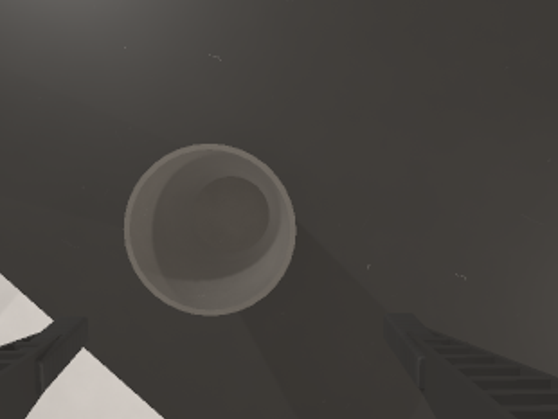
the cup located at (x=209, y=229) depth	361 mm.
pixel (x=281, y=374) z distance from camera	372 mm.
Euclidean distance pixel (x=281, y=374) to pixel (x=141, y=126)	216 mm.
